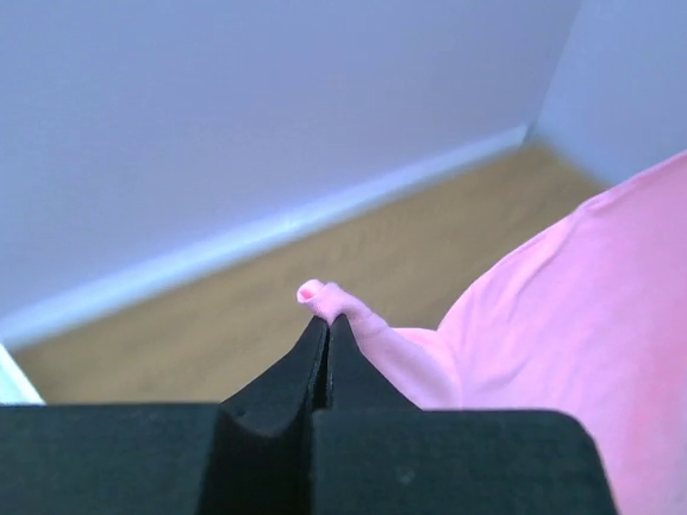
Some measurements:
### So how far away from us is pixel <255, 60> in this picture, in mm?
551mm

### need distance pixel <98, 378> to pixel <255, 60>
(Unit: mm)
415mm

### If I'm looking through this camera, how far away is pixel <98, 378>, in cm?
53.9cm

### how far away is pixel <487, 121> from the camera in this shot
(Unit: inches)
34.3in

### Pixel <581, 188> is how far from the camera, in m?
0.816m

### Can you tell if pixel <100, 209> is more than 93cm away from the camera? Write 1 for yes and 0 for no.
0

